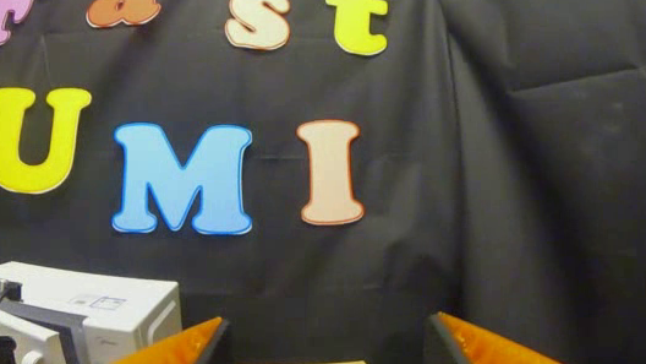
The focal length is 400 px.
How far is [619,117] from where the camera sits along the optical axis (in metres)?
0.519

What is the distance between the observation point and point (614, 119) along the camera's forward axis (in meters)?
0.530

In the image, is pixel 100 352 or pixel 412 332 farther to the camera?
pixel 412 332

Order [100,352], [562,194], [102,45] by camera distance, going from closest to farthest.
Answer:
[100,352]
[562,194]
[102,45]

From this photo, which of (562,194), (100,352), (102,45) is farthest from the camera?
(102,45)

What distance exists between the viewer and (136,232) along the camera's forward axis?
0.882m

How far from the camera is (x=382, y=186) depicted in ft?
3.231

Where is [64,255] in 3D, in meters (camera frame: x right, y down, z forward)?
(-0.651, 0.220, 0.829)

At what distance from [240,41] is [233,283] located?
27.89 inches

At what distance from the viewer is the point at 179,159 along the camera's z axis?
36.14 inches

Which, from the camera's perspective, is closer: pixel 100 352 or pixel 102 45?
pixel 100 352

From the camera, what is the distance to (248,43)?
0.974m

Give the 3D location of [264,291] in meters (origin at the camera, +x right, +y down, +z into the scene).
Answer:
(-0.143, 0.306, 0.933)

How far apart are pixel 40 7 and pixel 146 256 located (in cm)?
88.0

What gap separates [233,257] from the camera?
92.6 cm

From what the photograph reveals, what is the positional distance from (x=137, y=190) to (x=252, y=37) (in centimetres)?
54.2

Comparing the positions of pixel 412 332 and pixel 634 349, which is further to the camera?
pixel 412 332

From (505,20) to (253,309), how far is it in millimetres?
985

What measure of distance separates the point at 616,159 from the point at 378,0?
2.731 feet

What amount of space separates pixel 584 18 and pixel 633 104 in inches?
8.37

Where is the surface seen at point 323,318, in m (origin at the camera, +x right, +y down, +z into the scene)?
(0.001, 0.391, 0.945)

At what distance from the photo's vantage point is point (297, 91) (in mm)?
986

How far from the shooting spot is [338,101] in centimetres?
99.8
